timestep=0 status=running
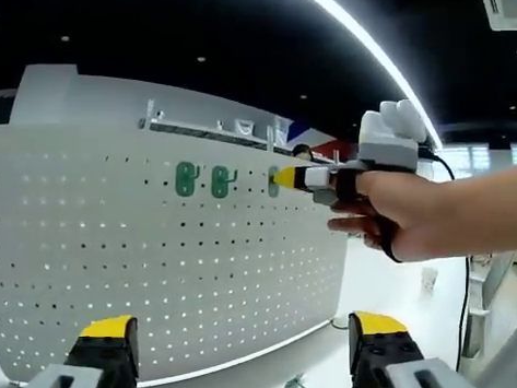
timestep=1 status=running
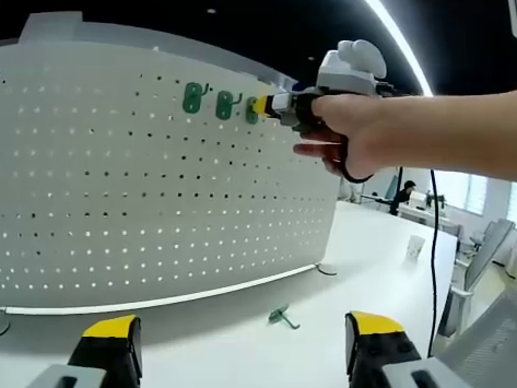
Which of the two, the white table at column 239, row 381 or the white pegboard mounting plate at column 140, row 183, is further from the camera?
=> white pegboard mounting plate
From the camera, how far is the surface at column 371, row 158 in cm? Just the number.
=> 17.7
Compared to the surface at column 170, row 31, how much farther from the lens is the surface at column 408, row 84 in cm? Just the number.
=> 72.9
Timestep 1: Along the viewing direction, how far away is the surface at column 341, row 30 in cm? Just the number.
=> 217.8
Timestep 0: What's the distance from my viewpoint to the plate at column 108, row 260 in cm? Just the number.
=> 22.2
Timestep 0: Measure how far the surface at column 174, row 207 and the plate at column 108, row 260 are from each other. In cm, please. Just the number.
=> 10.9
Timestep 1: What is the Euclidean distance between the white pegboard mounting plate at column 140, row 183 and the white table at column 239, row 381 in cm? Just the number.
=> 27.2
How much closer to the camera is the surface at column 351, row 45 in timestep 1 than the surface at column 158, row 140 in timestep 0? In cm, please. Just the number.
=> 6.3
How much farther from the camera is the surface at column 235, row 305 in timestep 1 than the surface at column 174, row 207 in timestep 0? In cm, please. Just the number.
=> 8.2
